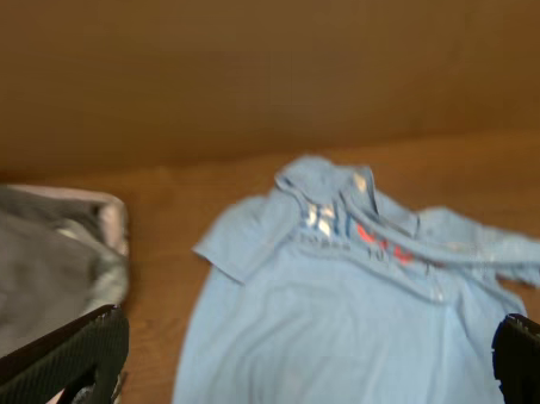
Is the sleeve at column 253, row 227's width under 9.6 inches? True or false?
True.
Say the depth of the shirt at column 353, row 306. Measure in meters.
0.550 meters.
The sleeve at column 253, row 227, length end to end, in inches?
5.8 inches.
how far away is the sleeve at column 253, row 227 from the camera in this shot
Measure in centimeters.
59.9 centimeters.
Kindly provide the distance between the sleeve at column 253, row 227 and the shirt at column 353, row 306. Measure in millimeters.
192 millimeters.
